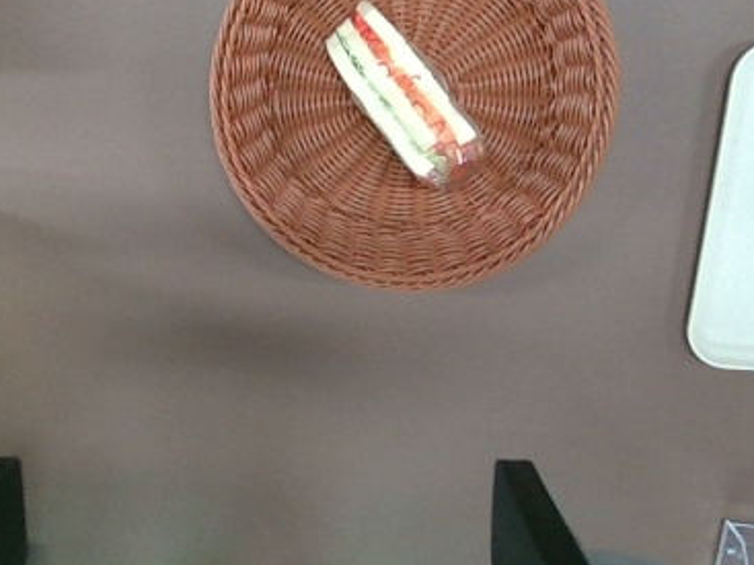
Before I do anything, I need to know how wide the sandwich is.
5.0 cm
